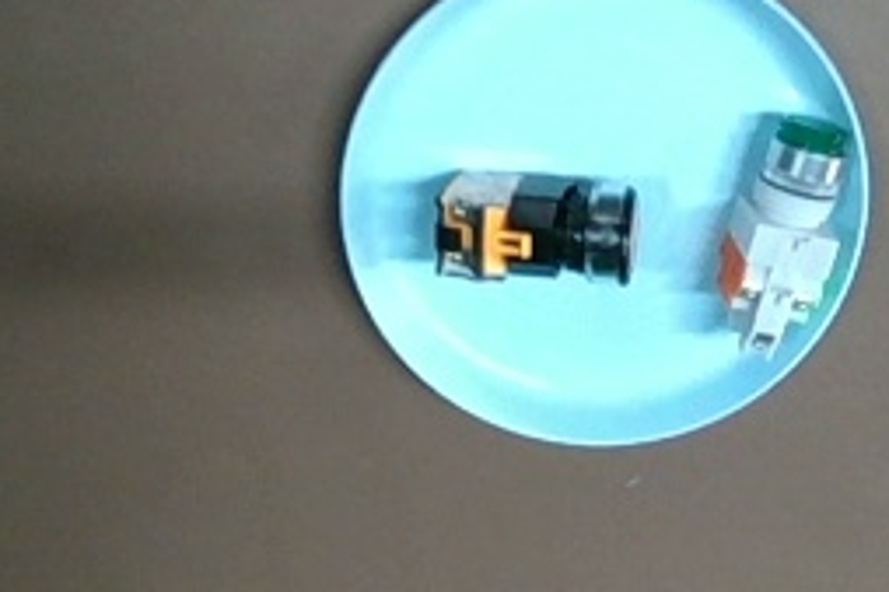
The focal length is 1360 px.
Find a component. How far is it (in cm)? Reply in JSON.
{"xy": [778, 250], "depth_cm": 46.0}
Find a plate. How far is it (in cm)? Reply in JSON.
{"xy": [614, 61], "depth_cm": 47.3}
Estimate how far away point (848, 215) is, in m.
0.478
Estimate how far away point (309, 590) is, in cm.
54.4
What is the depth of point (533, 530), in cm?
53.7
